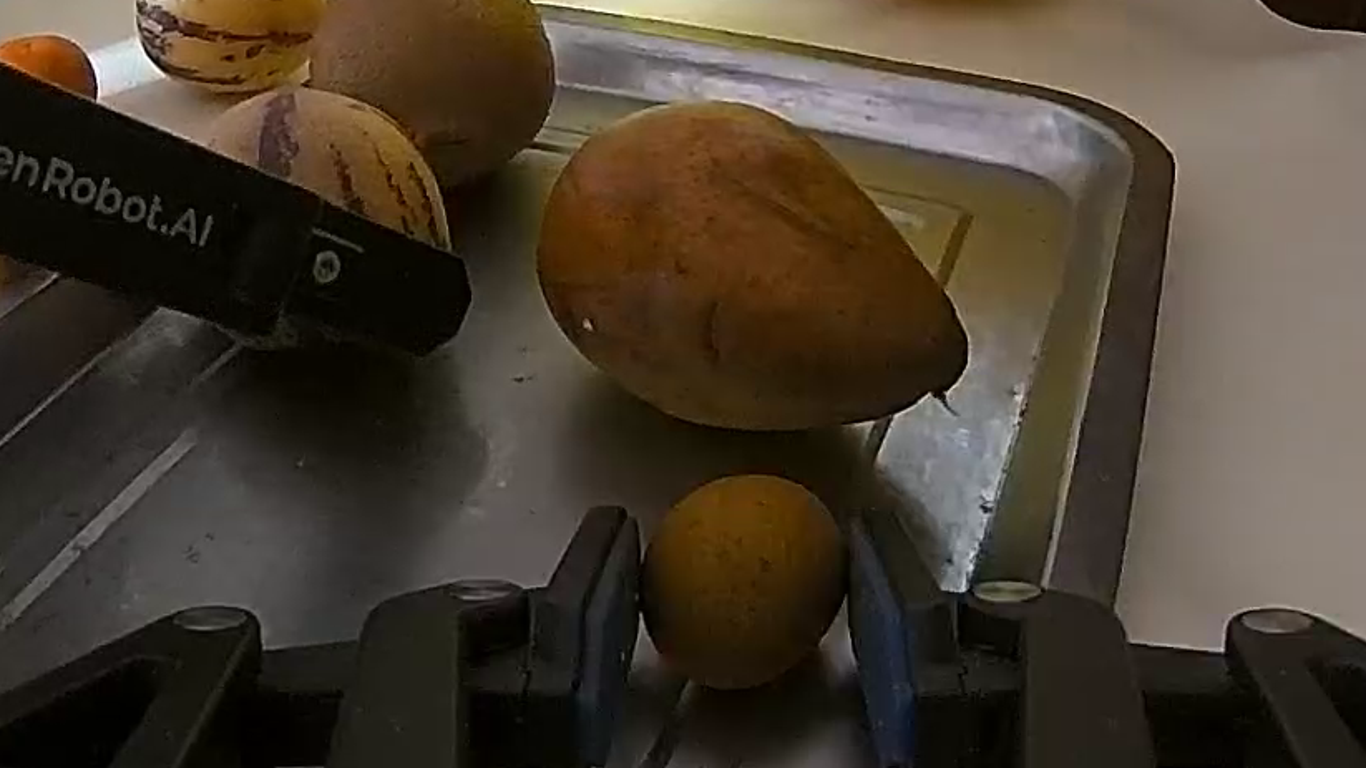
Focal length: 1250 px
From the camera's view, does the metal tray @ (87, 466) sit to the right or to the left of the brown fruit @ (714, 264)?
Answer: left
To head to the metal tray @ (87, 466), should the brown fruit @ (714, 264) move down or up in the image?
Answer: down
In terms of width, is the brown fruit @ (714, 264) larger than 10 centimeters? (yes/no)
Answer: no
